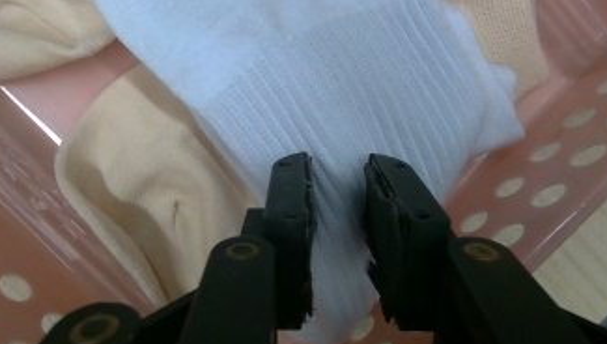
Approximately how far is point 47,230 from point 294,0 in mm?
100

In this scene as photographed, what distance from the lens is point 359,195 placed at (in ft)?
0.315

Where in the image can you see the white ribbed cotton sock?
(355, 79)

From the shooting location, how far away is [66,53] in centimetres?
11.4

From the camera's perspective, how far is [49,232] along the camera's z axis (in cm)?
12.4

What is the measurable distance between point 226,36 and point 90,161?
5.4cm

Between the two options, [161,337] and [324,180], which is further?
[324,180]

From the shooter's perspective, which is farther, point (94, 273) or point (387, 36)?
point (94, 273)

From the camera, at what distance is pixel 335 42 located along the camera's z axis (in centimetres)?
9.3

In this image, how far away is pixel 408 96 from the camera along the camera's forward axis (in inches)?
3.74

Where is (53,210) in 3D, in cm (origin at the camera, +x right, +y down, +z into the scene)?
(-7.7, 1.2, 12.5)

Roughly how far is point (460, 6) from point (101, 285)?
0.469ft

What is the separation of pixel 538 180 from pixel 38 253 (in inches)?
5.76

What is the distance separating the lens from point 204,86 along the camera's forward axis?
9.0cm

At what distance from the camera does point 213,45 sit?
0.101 meters

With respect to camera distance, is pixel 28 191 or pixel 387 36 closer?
pixel 387 36

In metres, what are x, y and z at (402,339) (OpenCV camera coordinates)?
(0.025, 0.042, 0.103)

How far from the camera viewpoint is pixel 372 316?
100mm
